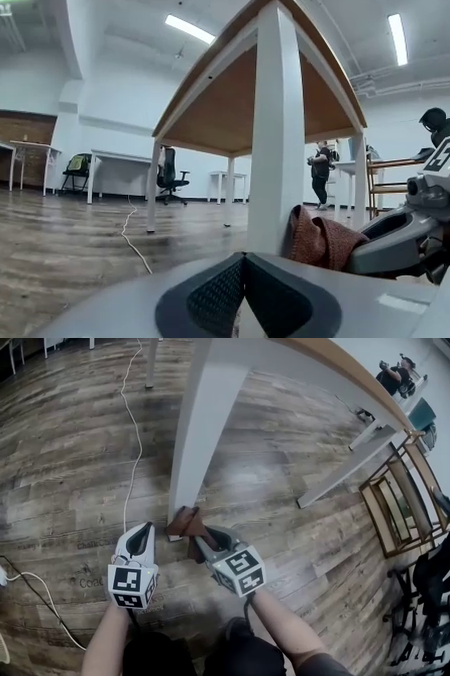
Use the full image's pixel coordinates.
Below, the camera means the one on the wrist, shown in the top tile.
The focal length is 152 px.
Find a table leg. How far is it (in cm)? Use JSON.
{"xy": [280, 125], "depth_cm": 16.2}
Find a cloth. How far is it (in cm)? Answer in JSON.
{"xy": [318, 239], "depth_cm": 14.1}
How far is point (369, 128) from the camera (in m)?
3.11
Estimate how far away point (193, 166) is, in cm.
343.9
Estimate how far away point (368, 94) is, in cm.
277.3
